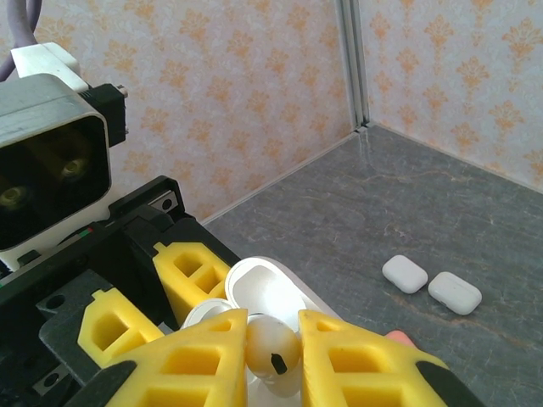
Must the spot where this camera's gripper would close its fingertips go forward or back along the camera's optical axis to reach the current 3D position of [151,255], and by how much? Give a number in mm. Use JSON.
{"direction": "forward", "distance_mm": 38}

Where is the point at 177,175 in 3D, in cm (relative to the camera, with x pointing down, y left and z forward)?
(-5.3, 20.2, 68.9)

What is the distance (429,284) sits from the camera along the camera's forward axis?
0.46 meters

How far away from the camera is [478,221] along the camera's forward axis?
530 mm

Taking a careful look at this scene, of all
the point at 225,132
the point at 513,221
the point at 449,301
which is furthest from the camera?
the point at 225,132

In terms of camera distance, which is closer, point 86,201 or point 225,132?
point 86,201

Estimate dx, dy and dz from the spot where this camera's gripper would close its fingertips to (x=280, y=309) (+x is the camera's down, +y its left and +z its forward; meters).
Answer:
(0.000, -0.001, 0.015)

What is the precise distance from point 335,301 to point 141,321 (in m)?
0.42

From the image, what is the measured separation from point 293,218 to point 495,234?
13.28 inches

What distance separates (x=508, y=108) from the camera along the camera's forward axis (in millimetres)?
543

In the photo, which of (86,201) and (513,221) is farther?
(513,221)

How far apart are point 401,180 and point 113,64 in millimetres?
569

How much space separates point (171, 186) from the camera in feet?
0.55

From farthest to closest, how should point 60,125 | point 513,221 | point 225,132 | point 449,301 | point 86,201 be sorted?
1. point 225,132
2. point 513,221
3. point 449,301
4. point 86,201
5. point 60,125

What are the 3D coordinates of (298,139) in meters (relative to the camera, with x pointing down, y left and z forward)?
(-0.155, -0.059, 0.840)

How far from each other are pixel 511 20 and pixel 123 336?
2.039 feet

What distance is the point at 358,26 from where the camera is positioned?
2.418 ft

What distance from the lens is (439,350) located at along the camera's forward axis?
0.41 metres

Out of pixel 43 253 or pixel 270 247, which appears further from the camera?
pixel 270 247

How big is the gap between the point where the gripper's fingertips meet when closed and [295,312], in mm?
14

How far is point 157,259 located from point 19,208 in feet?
0.16

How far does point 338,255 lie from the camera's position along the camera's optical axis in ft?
1.82

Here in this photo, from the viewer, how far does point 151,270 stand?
0.455 feet

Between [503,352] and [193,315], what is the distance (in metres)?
0.43

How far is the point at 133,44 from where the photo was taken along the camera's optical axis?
1.868 feet

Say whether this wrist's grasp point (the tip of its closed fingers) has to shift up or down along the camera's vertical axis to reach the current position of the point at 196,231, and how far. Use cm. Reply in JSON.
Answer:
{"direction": "up", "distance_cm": 2.2}

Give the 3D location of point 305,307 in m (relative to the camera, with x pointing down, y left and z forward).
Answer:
(0.033, -0.009, 0.104)
